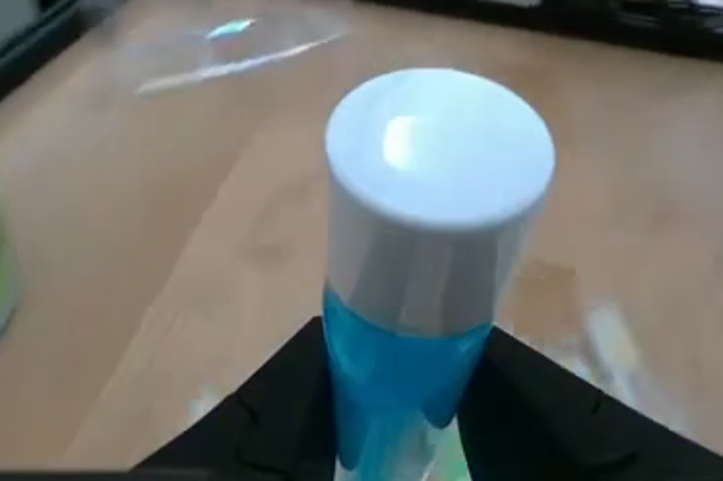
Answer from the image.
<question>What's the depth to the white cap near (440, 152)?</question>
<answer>approximately 57 millimeters</answer>
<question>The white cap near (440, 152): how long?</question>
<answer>approximately 26 millimeters</answer>
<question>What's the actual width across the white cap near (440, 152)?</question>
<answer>approximately 19 millimeters</answer>
